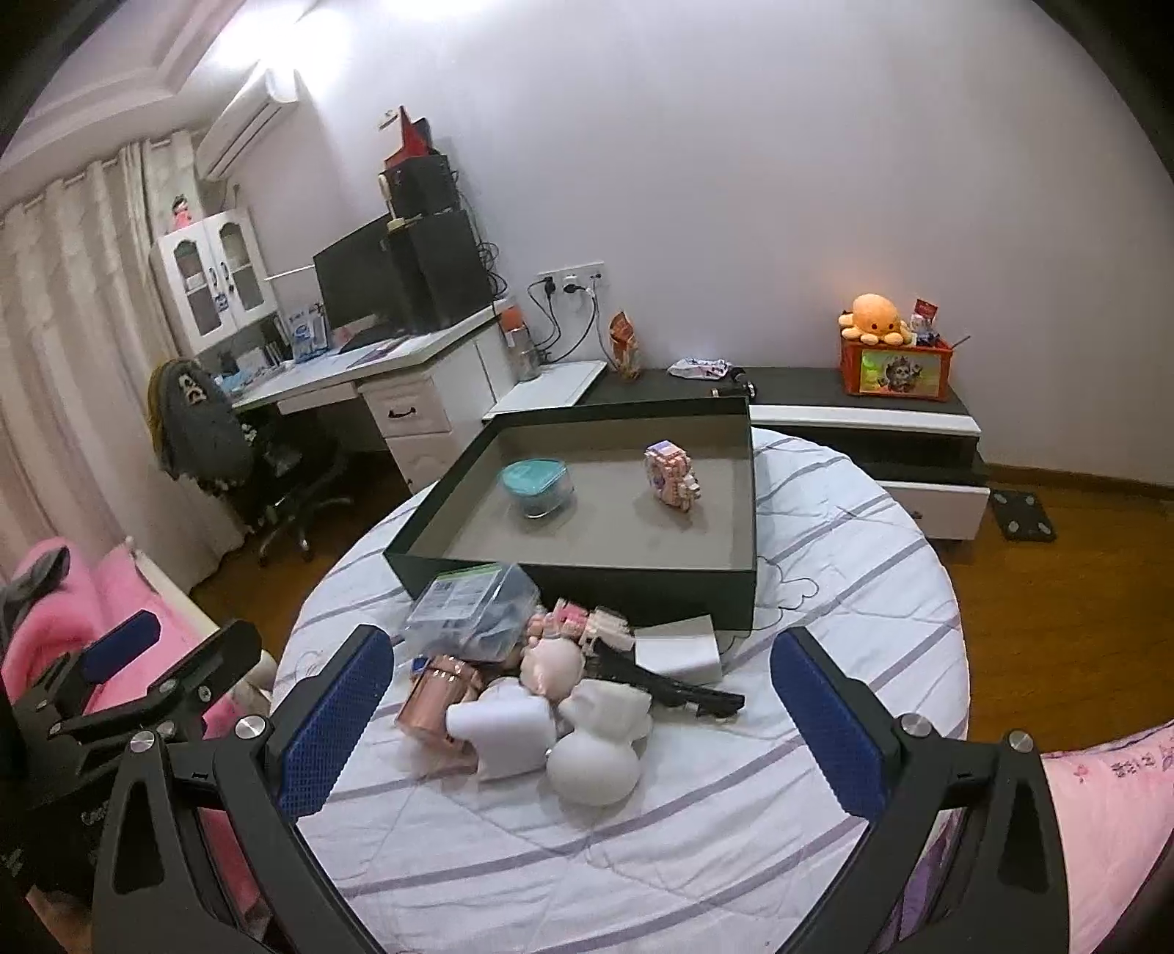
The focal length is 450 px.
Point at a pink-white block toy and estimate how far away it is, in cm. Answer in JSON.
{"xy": [670, 468], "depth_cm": 36.1}
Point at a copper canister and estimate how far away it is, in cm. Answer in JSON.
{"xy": [446, 684], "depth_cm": 25.1}
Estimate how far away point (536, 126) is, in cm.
106.0
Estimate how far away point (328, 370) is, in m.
1.387
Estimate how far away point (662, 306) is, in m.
1.340
